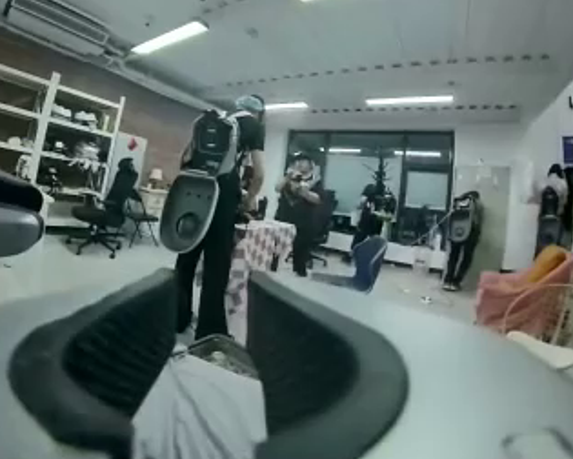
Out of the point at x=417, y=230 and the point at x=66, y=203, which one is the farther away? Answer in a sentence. In terms of distance to the camera, between the point at x=417, y=230 and the point at x=66, y=203 the larger belongs to the point at x=417, y=230.
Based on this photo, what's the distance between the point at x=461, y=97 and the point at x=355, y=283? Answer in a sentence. Going straight from the point at x=461, y=97 to the point at x=355, y=283 covers 12.0 feet.
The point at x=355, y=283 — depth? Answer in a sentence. From the viewpoint of this photo, the point at x=355, y=283 is 7.9 feet away.
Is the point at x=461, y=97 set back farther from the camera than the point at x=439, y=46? yes
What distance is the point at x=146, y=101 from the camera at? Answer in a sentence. The camera is separated from the point at x=146, y=101 by 12.4 feet.
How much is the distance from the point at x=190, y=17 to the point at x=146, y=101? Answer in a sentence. A string stretched from the point at x=190, y=17 to the point at x=146, y=101 would measure 6.5 feet.
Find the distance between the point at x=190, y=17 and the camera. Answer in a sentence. The point at x=190, y=17 appears at a camera distance of 7.6 feet.
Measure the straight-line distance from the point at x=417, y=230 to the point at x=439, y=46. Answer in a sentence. Measured point to point, the point at x=417, y=230 and the point at x=439, y=46 are 10.5 feet apart.
